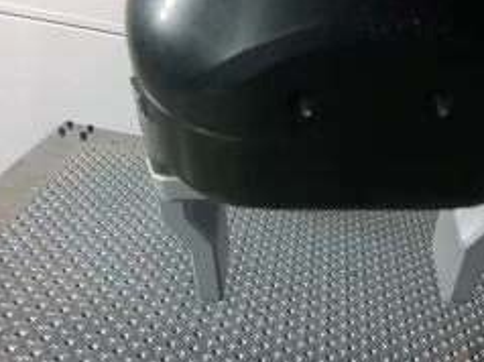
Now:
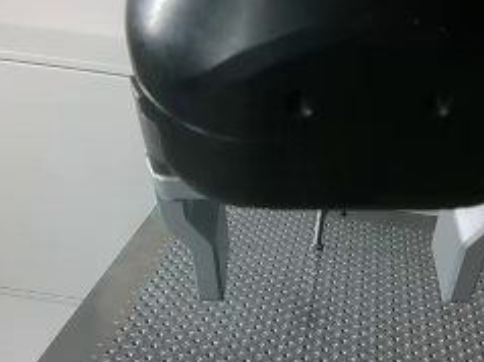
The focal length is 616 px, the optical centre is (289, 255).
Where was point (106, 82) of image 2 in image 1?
[7, 24]
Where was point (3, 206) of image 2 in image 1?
out of view
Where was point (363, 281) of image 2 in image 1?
[263, 237]
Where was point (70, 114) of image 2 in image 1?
out of view
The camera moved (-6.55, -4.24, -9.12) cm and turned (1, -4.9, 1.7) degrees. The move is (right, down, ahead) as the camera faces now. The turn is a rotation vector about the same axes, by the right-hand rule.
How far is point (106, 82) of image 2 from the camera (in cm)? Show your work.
In image 1: (7, 24)
Lens distortion: small
Without the rotation = (7, 24) rotated by (-1, 4.9, -1.7) degrees = (64, 51)
Parallax in x = 64 - 106 = -42 px
Pixels from centre = 64 - 289 = -225 px
Depth = (focal length * move right - pixels from centre * move ahead) / parallax = (616 * (-6.55) - (-225) * (-9.12)) / (-42) = (-4034.8 - 2052) / (-42) = -6086.8 / (-42) = 144.9 cm
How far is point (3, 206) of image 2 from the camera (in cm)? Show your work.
In image 1: out of view, so can't triangulate
Depth by eye ~ 170.0 cm
